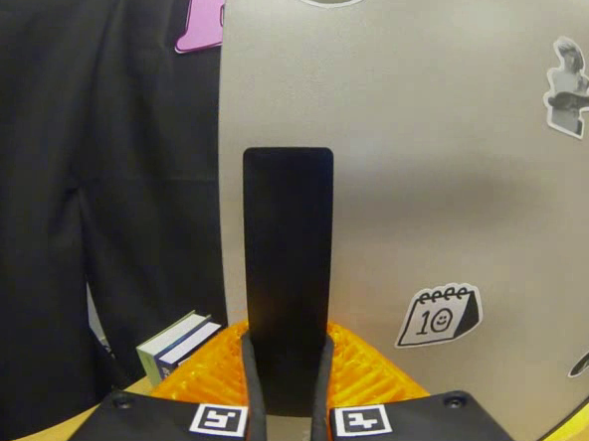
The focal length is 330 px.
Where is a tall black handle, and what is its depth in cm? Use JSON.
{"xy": [288, 237], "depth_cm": 11.2}
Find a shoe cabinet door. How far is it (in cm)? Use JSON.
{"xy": [446, 148], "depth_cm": 13.2}
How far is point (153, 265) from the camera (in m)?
0.750
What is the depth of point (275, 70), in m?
0.137
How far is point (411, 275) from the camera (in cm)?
14.0
